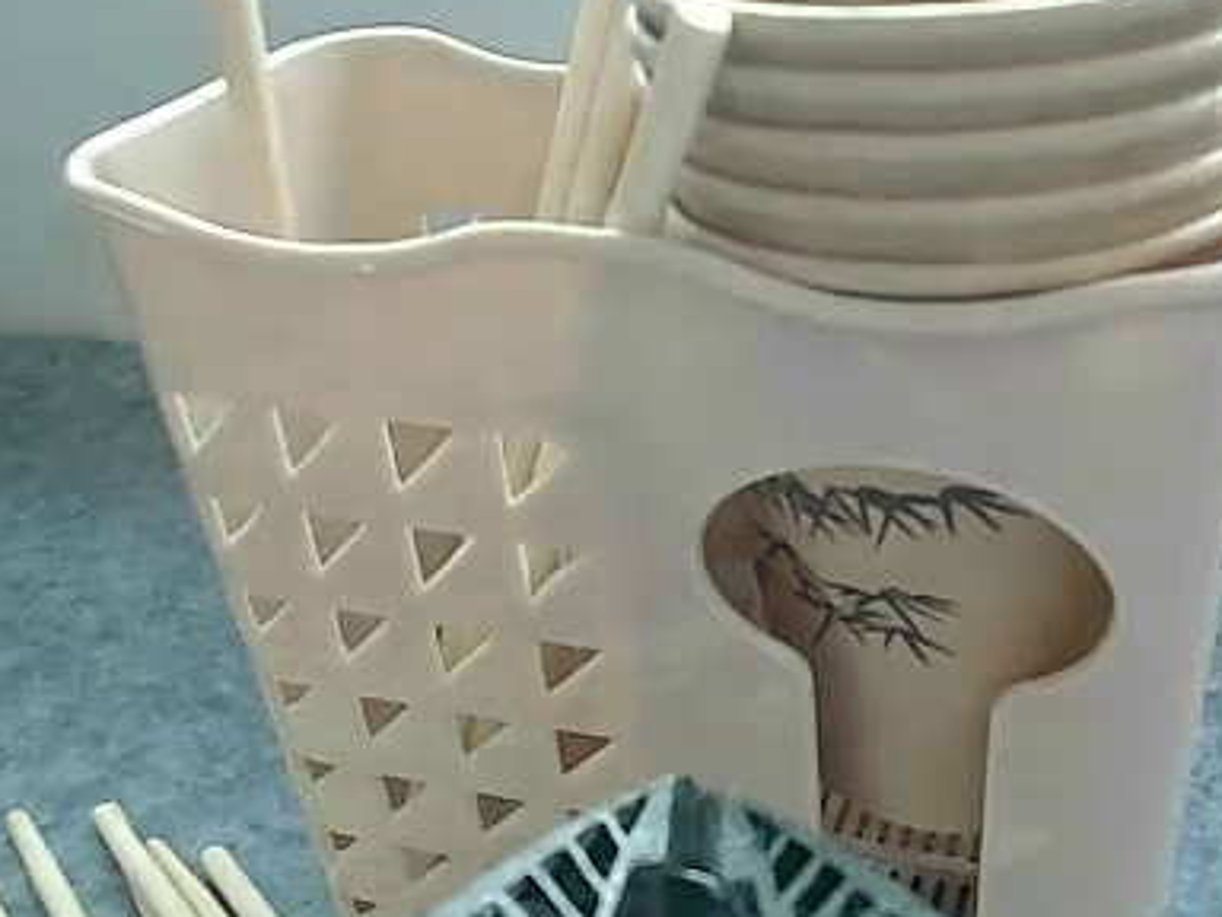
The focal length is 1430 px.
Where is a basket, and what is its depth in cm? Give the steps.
Pixel: (475, 581)
Edge pixels: (193, 500), (1221, 578)
Apparent span = √((1221 - 193)² + (578 - 500)²) = 1031 px
Physical span ≈ 13.5 cm
Distance from the camera = focal length × physical span / apparent span = 1430 × 13.5 / 1031 = 18.7 cm
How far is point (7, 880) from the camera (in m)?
0.295
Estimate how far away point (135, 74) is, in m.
0.467
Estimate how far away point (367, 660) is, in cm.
20.4
